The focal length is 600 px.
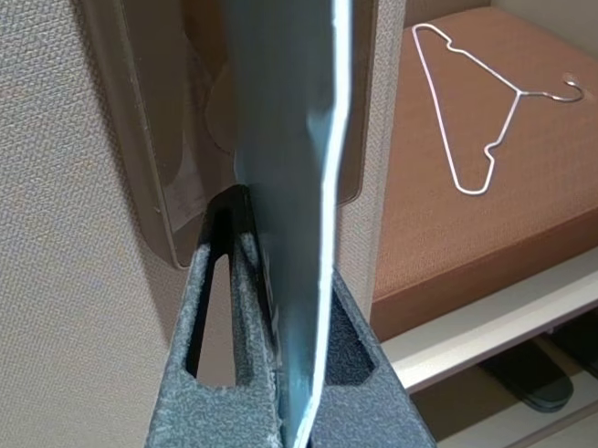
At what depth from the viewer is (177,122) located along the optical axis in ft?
0.500

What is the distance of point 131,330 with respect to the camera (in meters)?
0.214

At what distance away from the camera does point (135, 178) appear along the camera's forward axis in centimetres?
16.8

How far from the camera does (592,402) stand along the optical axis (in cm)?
101.8

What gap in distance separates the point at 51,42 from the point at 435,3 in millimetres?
938

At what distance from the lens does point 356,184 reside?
20.5cm

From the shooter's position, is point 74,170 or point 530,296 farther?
point 530,296

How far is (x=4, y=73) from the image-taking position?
135mm

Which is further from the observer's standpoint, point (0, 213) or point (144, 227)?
point (144, 227)

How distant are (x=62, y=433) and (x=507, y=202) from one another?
575 millimetres

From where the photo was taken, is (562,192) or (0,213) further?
(562,192)

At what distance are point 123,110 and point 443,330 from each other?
58.0 centimetres

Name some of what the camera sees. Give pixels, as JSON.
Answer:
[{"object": "sign", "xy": [281, 78]}]

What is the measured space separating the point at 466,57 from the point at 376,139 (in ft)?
2.461

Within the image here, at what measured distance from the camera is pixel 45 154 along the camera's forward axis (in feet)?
0.503

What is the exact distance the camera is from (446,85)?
0.857 metres

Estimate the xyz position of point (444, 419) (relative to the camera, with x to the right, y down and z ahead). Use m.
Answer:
(0.225, 0.313, 0.995)

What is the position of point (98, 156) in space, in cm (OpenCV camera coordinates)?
(-5.7, -1.9, 16.3)
